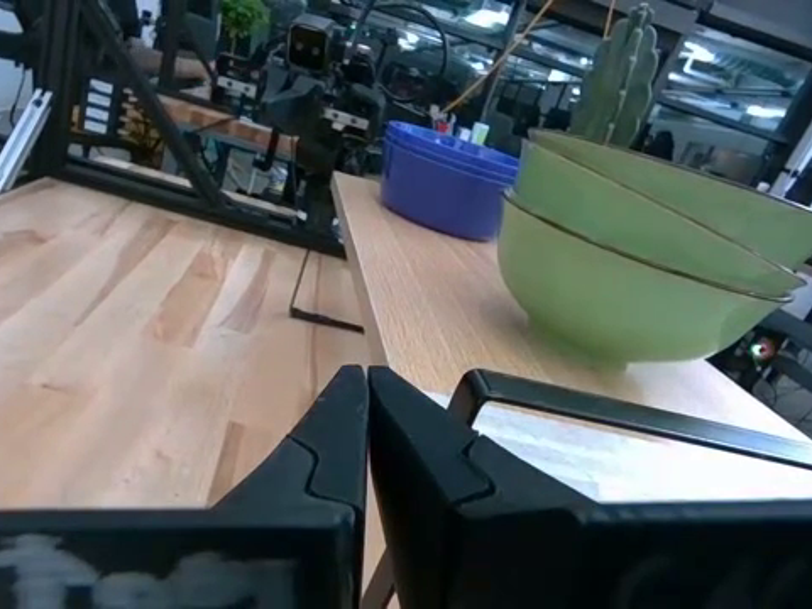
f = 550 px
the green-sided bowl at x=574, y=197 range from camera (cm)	20.7
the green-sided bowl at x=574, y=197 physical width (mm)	19
